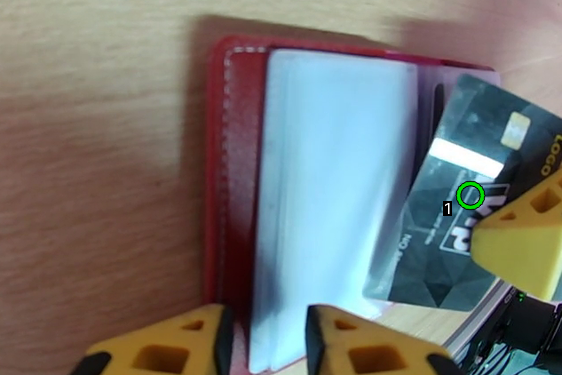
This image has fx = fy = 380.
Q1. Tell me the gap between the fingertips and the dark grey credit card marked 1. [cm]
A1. 8

